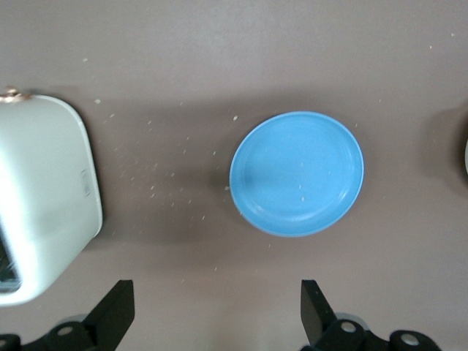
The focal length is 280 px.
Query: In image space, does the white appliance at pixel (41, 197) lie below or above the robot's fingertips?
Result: In the picture, the white appliance at pixel (41, 197) is above the robot's fingertips.
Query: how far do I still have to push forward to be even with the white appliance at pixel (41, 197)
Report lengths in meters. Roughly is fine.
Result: The white appliance at pixel (41, 197): 0.15 meters.
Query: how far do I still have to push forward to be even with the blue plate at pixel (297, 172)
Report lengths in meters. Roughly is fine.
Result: The blue plate at pixel (297, 172): 0.28 meters.
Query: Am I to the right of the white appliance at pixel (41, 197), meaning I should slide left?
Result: yes
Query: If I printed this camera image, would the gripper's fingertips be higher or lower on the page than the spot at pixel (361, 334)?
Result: In the camera image, the gripper's fingertips appear higher than the spot at pixel (361, 334).
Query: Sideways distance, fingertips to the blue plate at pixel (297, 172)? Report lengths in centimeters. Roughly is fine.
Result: I'd say 10 centimeters to the right.
